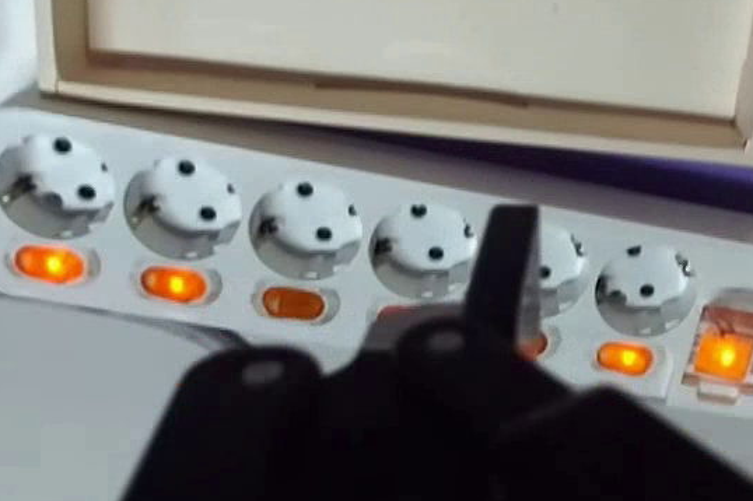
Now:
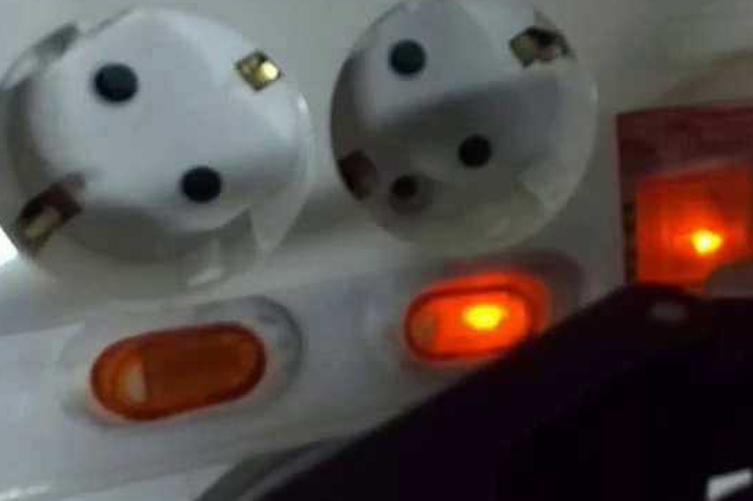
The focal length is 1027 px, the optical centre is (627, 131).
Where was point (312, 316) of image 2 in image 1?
[566, 337]
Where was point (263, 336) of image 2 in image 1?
[548, 338]
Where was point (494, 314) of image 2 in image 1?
[632, 358]
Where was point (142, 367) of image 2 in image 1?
hidden
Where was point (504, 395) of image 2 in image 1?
on the gripper
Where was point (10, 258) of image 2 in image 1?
hidden
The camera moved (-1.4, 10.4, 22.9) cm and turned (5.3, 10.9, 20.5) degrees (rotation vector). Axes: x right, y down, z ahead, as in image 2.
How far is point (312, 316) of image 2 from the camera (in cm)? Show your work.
Same point in image 1: (566, 337)
Lens distortion: small
Corrected for the turn = (566, 337) rotated by (-5.3, -10.9, -20.5) degrees = (464, 487)
Shift in y = 487 - 316 = 171 px
Pixels from centre = 487 - 131 = 356 px
Depth = (focal length × move down - pixels from centre × move ahead) / shift = (1027 × 10.4 - 356 × 22.9) / 171 = (10680.8 - 8152.4) / 171 = 2528.4 / 171 = 14.8 cm
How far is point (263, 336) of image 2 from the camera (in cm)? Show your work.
Same point in image 1: (548, 338)
Lens distortion: small
Corrected for the turn = (548, 338) rotated by (-5.3, -10.9, -20.5) degrees = (446, 495)
Shift in x = 446 - 263 = 183 px
Pixels from centre = 446 - 627 = -181 px
Depth = (focal length × move right - pixels from centre × move ahead) / shift = (1027 × (-1.4) - (-181) × 22.9) / 183 = (-1437.8 - (-4144.9)) / 183 = 2707.1 / 183 = 14.8 cm
